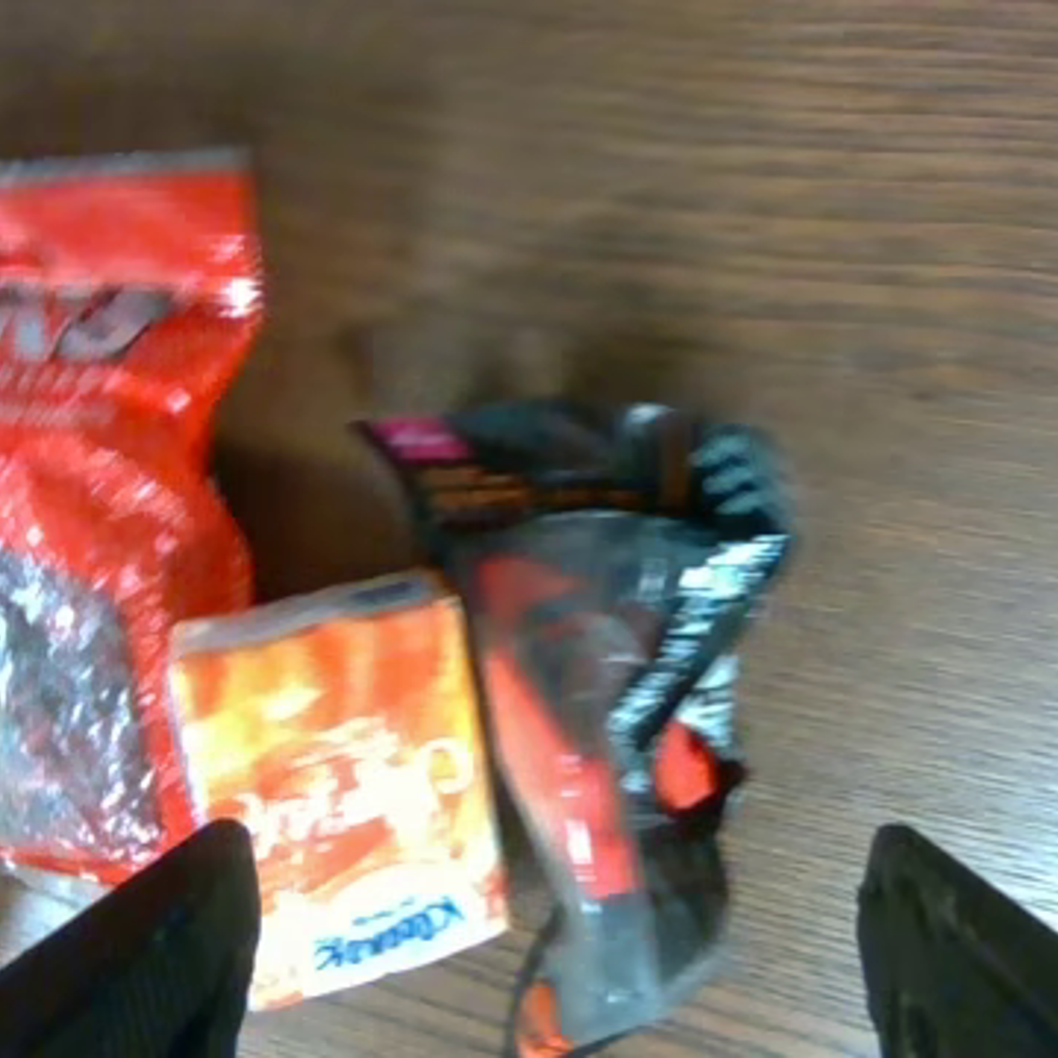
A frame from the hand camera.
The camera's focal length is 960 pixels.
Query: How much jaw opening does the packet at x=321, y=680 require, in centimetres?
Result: Around 4.8 cm
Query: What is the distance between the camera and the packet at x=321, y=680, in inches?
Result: Around 6.6 in
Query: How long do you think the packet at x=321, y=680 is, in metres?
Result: Around 0.075 m
